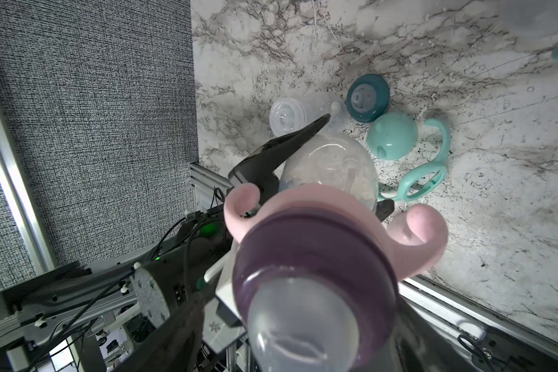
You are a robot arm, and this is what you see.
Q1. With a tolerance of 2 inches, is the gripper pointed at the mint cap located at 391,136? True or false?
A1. False

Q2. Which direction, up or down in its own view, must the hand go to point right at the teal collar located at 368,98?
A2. Up

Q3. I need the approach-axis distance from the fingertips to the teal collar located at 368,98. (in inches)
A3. 11.2 inches

